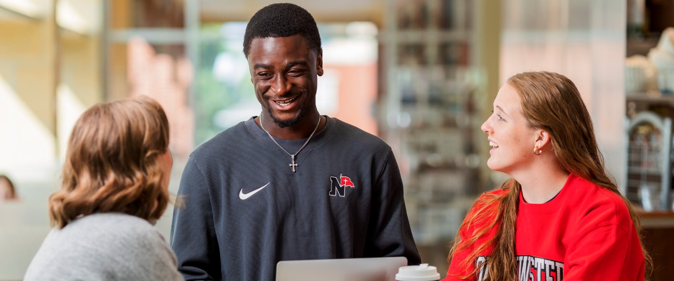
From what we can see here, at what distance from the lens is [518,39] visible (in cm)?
606

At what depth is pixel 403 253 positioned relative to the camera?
1754 mm

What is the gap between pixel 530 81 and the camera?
1.64 metres

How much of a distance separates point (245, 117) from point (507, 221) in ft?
18.2

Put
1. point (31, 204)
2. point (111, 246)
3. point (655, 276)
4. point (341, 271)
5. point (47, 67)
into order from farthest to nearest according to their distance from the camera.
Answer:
point (47, 67), point (31, 204), point (655, 276), point (341, 271), point (111, 246)

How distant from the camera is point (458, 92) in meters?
6.83

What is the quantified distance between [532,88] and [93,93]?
6303mm

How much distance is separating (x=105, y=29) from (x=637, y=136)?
227 inches

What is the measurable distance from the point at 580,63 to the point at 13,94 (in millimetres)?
5718

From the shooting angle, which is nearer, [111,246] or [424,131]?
[111,246]

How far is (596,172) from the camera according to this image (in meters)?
1.62

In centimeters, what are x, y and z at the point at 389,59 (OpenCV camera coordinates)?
(63, -96, 699)

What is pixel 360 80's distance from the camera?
7035 mm

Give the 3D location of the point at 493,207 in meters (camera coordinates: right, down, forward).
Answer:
(0.48, 0.20, 1.79)

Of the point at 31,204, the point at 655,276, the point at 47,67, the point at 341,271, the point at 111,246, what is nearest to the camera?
the point at 111,246

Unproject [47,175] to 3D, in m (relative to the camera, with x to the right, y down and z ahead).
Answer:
(-3.11, 0.38, 6.28)

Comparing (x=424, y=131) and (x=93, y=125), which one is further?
(x=424, y=131)

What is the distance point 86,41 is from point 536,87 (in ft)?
20.9

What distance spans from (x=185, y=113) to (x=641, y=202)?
191 inches

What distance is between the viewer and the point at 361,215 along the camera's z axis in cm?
173

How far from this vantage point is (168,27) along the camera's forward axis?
6.92 metres

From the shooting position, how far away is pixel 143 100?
49.7 inches

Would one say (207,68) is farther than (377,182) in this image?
Yes
